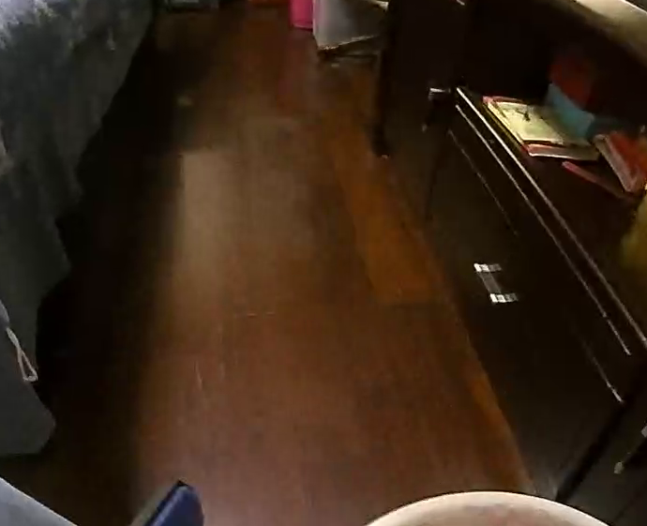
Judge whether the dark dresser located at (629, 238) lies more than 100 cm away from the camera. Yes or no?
no
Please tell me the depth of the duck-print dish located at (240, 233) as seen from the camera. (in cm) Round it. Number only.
no duck-print dish in view
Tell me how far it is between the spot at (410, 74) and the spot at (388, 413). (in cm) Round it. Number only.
69
